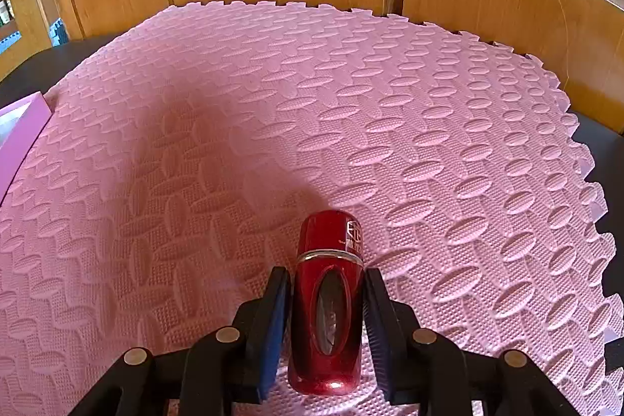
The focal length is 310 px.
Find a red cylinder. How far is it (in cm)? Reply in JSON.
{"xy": [327, 287], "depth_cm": 10.4}
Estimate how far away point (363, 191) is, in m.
0.161
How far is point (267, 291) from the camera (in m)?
0.101
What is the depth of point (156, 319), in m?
0.115
